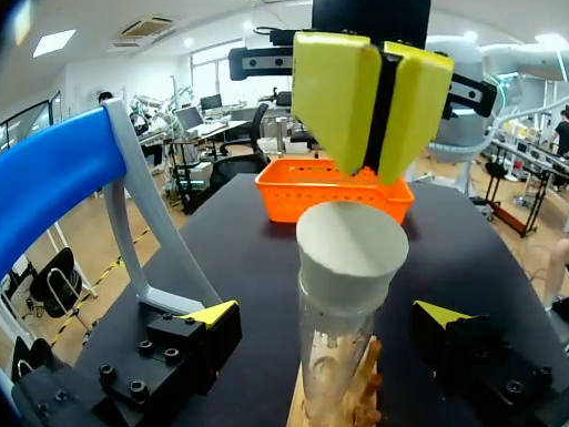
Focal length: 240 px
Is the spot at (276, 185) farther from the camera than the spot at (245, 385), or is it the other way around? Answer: spot at (276, 185)
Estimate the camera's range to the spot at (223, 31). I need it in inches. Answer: 144.4
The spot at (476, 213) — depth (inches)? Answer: 16.9
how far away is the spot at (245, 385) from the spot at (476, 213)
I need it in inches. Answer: 23.1
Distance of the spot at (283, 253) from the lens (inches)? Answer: 15.1
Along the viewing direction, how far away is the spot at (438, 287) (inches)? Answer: 10.8
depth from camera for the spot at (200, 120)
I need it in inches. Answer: 82.5
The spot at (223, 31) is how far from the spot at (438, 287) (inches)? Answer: 211.2
